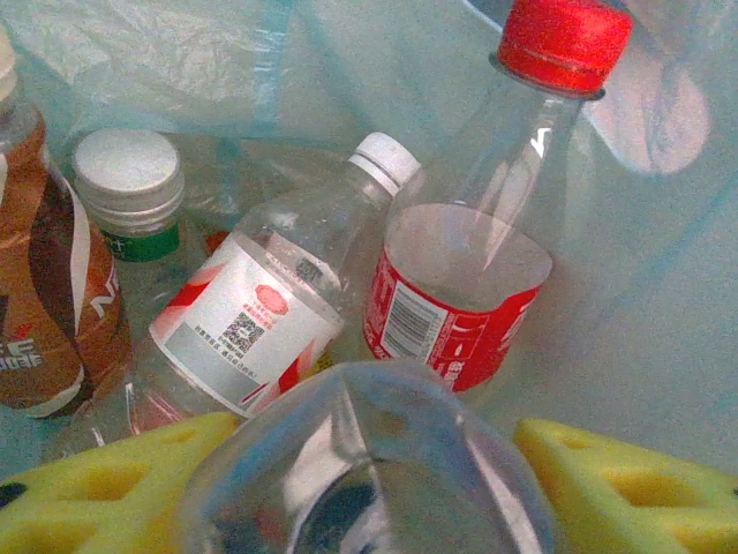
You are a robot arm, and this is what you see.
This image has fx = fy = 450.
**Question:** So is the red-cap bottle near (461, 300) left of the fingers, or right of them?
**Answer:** right

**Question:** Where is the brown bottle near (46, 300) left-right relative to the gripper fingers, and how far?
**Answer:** left 4.0 in

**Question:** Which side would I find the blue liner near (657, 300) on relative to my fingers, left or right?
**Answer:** right

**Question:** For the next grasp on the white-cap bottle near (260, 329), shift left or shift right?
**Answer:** left

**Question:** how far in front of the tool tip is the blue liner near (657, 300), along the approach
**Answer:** roughly 1.9 in

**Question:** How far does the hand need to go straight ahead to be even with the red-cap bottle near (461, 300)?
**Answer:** roughly 2.6 in

